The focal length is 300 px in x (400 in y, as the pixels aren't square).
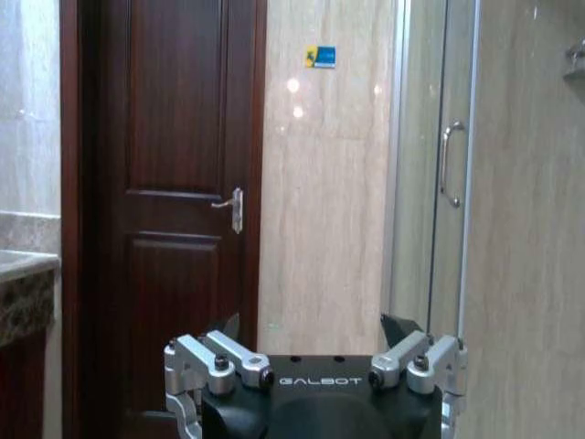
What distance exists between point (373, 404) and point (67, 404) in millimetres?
1630

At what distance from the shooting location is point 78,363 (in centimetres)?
128.3

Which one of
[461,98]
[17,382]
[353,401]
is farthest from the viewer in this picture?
[17,382]

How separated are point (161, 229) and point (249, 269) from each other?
0.453 metres

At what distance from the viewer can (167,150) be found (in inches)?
52.84

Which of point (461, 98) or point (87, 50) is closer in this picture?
point (461, 98)

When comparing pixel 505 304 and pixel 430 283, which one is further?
pixel 505 304

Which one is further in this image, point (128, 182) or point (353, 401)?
point (128, 182)

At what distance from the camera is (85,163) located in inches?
49.76

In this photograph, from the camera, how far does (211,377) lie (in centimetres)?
12.7

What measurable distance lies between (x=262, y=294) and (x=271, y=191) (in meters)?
0.331

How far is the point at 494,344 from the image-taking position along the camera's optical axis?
1.287 meters

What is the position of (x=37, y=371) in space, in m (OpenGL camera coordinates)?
(-1.099, -0.477, -1.251)

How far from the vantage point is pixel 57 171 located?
1242mm

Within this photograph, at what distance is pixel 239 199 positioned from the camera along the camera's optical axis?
134.0 cm

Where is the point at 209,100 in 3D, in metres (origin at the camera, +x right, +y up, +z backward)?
(-0.390, 0.412, -1.333)

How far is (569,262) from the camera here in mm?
1279

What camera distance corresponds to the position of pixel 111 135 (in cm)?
133.7

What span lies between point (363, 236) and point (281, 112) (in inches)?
20.38

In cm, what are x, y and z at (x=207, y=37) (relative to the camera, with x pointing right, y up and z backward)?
(-39.5, 61.9, -131.9)

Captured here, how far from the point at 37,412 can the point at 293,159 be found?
4.479 ft

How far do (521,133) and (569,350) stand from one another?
0.735 metres

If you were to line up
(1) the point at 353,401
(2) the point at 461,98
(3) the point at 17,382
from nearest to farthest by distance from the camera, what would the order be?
(1) the point at 353,401
(2) the point at 461,98
(3) the point at 17,382
